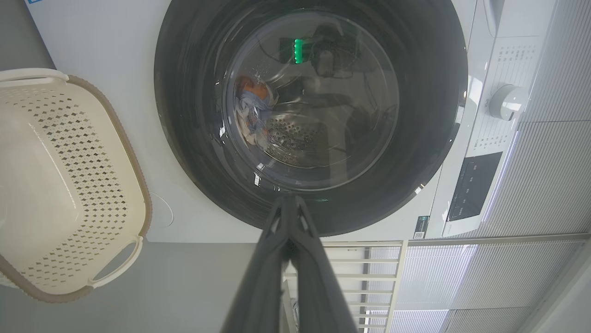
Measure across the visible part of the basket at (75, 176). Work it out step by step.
Actual size ≈ 30.3 cm
Edge pixels: (75, 77), (75, 299)
Size in the image = 299 - 77 = 222 px
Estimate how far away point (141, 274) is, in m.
0.562
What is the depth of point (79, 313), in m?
0.405
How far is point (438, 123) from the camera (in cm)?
33.9
